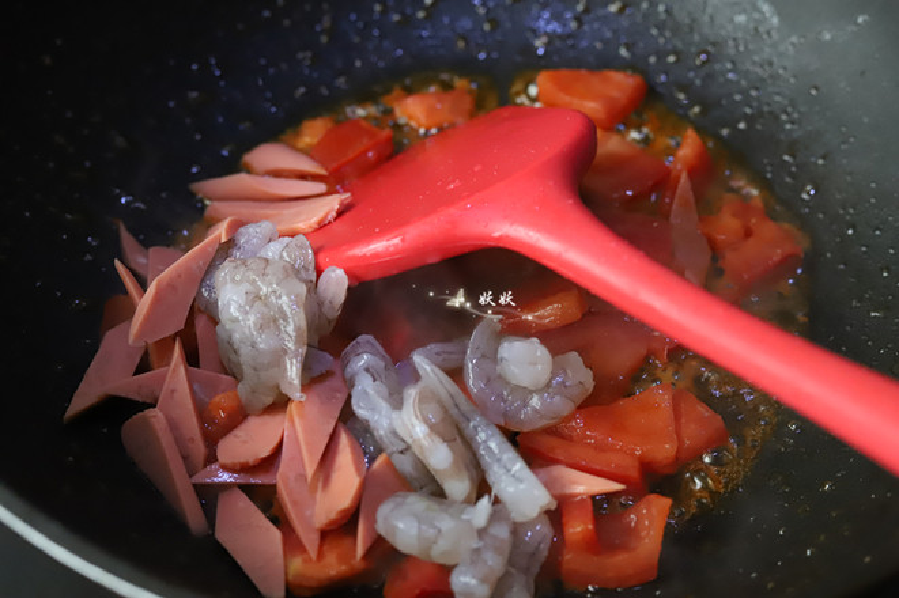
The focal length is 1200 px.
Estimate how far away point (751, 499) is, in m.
0.324
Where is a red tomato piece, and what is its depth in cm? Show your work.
Position in the image: (629, 427)
Edges: (546, 428), (676, 431)
Span in the image = sqrt((676 - 546)**2 + (431 - 428)**2) = 130 px
Real span ~ 3.5 cm
Distance = focal length * real span / span in the image = 1200 * 3.5 / 130 = 32.3 cm
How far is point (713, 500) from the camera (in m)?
0.326
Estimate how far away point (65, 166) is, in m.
0.382
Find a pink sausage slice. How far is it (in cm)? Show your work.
Position in the image: (297, 489)
Edges: (290, 401), (313, 557)
Span in the image = sqrt((313 - 290)**2 + (557 - 401)**2) = 158 px
Real span ~ 4.0 cm
Distance = focal length * real span / span in the image = 1200 * 4.0 / 158 = 30.4 cm
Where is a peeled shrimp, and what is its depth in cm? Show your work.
Position in the image: (271, 311)
Edges: (261, 409), (274, 227)
Span in the image = sqrt((274 - 261)**2 + (409 - 227)**2) = 182 px
Real span ~ 4.9 cm
Distance = focal length * real span / span in the image = 1200 * 4.9 / 182 = 32.3 cm
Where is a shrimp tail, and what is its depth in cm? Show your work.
Position in the image: (490, 449)
Edges: (418, 355), (539, 513)
Span in the image = sqrt((539 - 418)**2 + (513 - 355)**2) = 199 px
Real span ~ 5.0 cm
Distance = focal length * real span / span in the image = 1200 * 5.0 / 199 = 30.2 cm
